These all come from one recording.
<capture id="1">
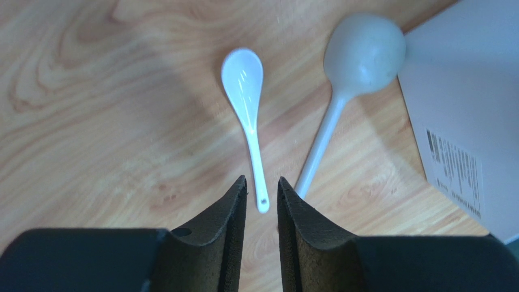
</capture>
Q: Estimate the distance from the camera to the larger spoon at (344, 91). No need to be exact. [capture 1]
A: Estimated at 171 millimeters.
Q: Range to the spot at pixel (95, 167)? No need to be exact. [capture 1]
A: 173 millimeters from the camera.
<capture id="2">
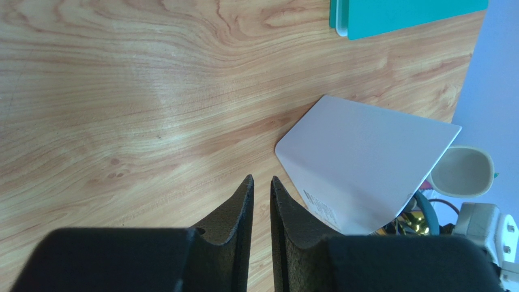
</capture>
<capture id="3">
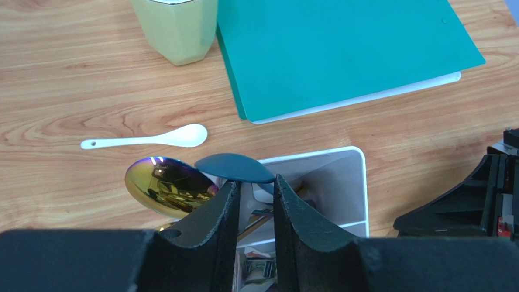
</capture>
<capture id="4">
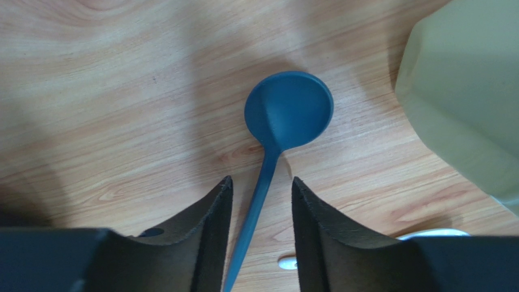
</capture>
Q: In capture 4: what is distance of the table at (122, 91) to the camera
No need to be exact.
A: That's 125 millimeters.
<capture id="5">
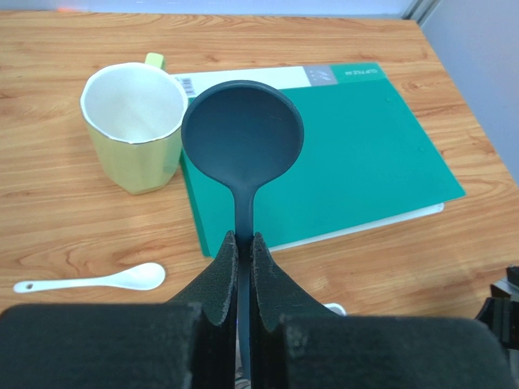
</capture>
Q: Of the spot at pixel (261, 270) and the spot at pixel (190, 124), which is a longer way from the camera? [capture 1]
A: The spot at pixel (261, 270) is the farther one.
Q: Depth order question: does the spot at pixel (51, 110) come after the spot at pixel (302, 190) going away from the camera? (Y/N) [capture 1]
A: N
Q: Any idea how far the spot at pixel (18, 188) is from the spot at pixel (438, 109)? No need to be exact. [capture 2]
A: Just about 648 millimeters.
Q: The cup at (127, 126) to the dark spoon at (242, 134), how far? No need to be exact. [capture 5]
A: Around 259 millimeters, point to point.
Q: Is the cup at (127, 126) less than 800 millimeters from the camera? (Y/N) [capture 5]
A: Y
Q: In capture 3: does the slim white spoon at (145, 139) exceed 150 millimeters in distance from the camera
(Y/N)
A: Y
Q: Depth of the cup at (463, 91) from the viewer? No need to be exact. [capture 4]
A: That's 83 millimeters.
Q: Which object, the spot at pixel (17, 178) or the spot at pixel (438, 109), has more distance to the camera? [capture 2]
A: The more distant is the spot at pixel (438, 109).
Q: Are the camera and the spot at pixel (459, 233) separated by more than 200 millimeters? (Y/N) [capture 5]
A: Y
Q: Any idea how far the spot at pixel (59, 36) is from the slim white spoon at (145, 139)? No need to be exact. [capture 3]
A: My estimate is 160 millimeters.
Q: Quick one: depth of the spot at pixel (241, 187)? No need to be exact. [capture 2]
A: 123 millimeters, roughly.
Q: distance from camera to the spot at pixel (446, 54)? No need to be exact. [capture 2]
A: Approximately 467 millimeters.
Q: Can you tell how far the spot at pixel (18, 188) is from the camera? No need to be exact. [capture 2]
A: Somewhere near 154 millimeters.
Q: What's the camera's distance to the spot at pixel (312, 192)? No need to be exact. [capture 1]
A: Maybe 219 millimeters.
